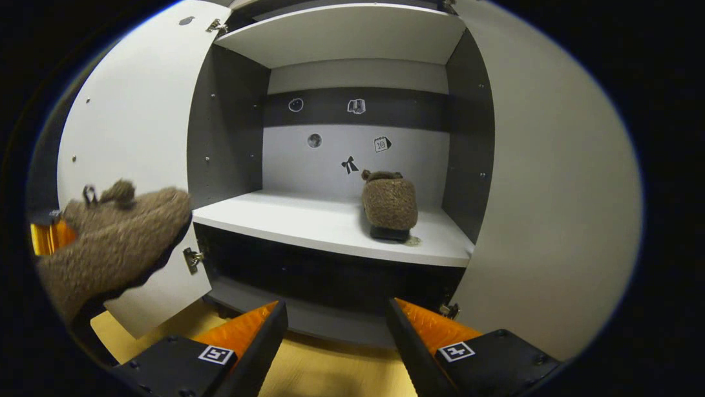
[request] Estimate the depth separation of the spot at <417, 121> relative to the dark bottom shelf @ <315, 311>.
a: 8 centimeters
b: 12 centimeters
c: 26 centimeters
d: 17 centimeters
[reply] b
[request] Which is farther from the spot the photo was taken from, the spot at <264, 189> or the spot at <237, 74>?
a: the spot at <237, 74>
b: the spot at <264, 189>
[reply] b
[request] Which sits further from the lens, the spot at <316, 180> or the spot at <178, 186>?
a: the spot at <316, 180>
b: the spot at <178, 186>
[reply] a
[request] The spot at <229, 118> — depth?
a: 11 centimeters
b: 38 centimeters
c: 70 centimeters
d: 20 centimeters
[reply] b
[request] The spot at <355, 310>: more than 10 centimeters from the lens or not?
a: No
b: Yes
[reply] b
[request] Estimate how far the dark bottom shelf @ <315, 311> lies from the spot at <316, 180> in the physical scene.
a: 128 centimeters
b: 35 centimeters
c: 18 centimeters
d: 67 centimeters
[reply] b
